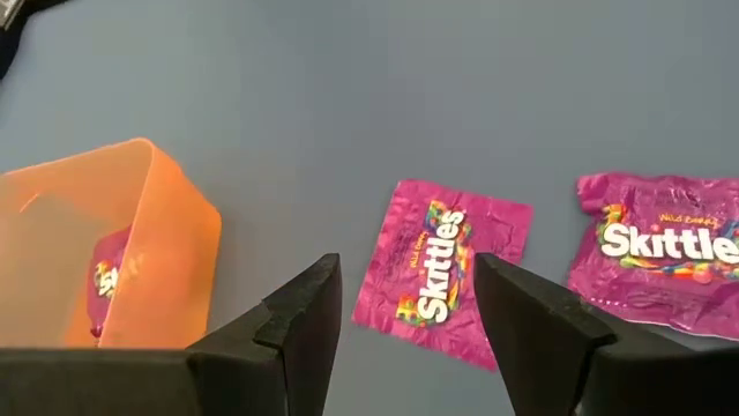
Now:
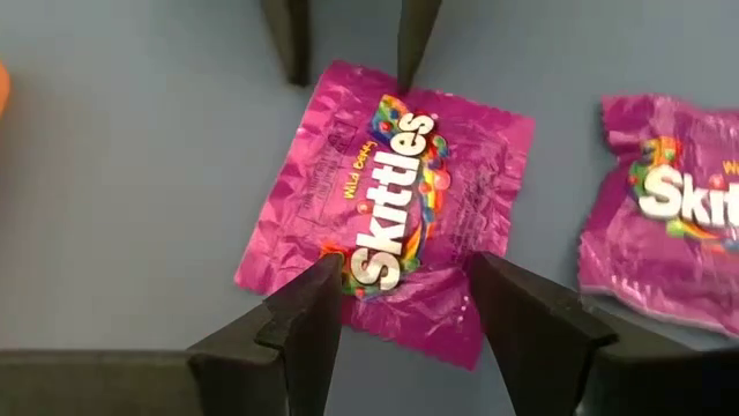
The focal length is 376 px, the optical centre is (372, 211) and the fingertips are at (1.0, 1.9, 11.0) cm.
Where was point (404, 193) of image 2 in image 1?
[446, 261]
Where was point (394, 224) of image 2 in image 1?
[441, 281]
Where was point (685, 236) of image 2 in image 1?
[634, 267]
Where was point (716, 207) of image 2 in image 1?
[656, 245]
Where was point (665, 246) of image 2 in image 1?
[623, 274]
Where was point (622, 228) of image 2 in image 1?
[594, 265]
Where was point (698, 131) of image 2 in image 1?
[639, 196]
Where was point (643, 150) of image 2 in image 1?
[604, 213]
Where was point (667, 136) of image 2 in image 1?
[615, 204]
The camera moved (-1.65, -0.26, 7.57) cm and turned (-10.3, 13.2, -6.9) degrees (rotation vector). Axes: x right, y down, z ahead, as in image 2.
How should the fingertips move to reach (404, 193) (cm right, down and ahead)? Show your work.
In image 1: (446, 261)
Lens distortion: small
With the camera's turn undone = (446, 261) rotated by (10.3, -13.2, 6.9) degrees = (356, 196)
Disparity in x = 356 - 404 = -48 px
Pixels from centre = 356 - 372 = -16 px
Depth = (focal length * move right - pixels from centre * move ahead) / disparity = (376 * (-1.65) - (-16) * 7.57) / (-48) = (-620.4 - (-121.12)) / (-48) = -499.28 / (-48) = 10.4 cm
Right of the camera = (x - centre x) * depth / focal length = (404 - 372) * 10.4 / 376 = 0.9 cm
Down from the camera = (y - centre y) * depth / focal length = (193 - 211) * 10.4 / 376 = -0.5 cm
From the fingertips = (right, down, depth) - fingertips = (0.9, -0.5, 10.4) - (1.0, 1.9, 11.0) = (-0.1, -2.4, -0.6) cm
Between the fingers? no
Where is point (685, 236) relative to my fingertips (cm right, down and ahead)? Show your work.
In image 1: (634, 267)
Lens distortion: small
With the camera's turn undone = (634, 267) rotated by (10.3, -13.2, 6.9) degrees = (515, 219)
Disparity in x = 515 - 685 = -170 px
Pixels from centre = 515 - 372 = 143 px
Depth = (focal length * move right - pixels from centre * move ahead) / disparity = (376 * (-1.65) - 143 * 7.57) / (-170) = (-620.4 - 1082.51) / (-170) = -1702.91 / (-170) = 10.0 cm
Right of the camera: about 8.5 cm
Down from the camera: about 0.7 cm
From the fingertips = (right, down, depth) - fingertips = (8.5, 0.7, 10.0) - (1.0, 1.9, 11.0) = (7.5, -1.2, -1.0) cm
Between the fingers? no
